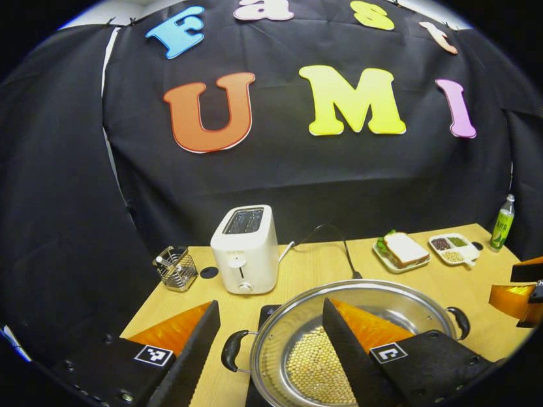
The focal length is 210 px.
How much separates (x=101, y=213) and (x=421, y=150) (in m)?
1.139

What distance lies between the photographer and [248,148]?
618 mm

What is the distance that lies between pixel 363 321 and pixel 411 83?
83.1 cm

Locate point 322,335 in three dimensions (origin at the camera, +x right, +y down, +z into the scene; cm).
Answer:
(7.7, 22.4, 24.7)

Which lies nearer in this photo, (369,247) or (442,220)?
(369,247)

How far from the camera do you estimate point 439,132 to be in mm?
542

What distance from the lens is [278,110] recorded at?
1.902ft

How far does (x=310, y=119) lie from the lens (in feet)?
1.918

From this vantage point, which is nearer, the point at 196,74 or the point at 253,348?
the point at 253,348

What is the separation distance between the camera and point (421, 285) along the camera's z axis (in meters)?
0.365

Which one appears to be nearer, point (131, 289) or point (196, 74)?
point (196, 74)

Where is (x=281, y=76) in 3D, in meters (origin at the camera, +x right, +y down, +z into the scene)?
(0.029, -0.453, 0.540)

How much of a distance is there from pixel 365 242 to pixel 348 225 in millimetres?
111

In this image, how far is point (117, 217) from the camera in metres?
0.606

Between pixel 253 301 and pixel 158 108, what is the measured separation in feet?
2.349

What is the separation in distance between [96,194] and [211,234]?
0.456 meters

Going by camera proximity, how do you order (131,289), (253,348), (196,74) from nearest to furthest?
(253,348) → (196,74) → (131,289)

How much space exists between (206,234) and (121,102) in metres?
0.670

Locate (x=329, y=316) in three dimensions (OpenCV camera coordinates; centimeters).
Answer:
(4.0, 8.8, 12.1)

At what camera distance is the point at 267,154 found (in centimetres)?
62.4

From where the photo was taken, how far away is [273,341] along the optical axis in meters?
0.210

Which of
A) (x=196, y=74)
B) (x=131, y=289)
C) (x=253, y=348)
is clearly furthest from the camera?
(x=131, y=289)

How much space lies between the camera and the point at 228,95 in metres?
0.563
